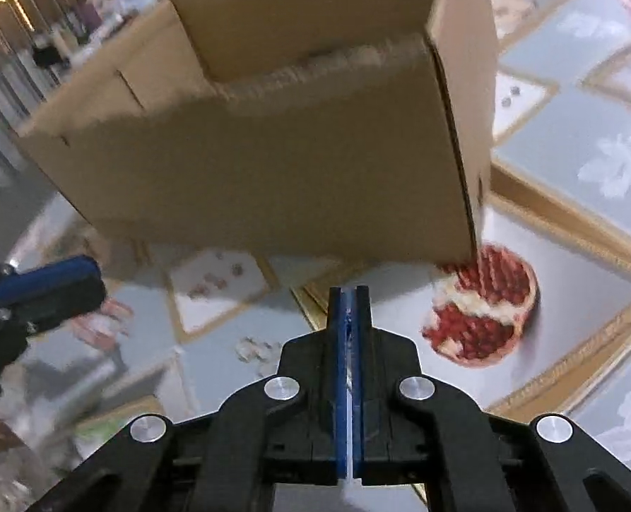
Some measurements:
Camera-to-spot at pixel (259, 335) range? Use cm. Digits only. 21.6
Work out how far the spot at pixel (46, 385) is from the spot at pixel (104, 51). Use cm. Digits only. 26.4
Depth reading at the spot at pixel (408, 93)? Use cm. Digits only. 12.6
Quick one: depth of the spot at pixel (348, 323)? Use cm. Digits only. 10.3
